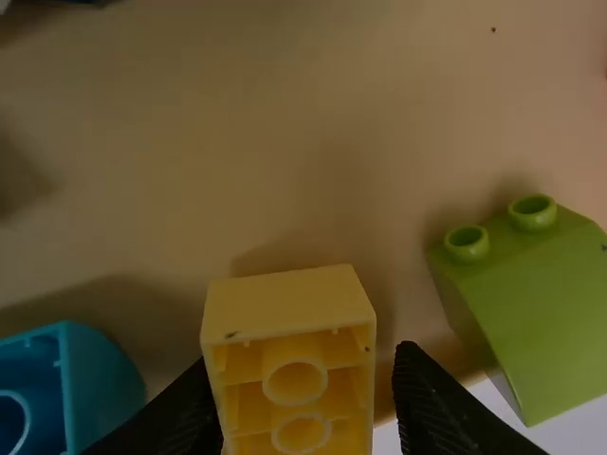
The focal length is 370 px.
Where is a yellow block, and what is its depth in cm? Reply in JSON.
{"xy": [289, 302], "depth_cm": 7.3}
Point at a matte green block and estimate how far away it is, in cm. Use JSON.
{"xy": [559, 302], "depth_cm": 7.1}
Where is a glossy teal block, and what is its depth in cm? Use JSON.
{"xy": [105, 388], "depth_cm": 7.3}
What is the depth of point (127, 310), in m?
0.086
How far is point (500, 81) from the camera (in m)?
0.077
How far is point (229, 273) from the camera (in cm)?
8.6
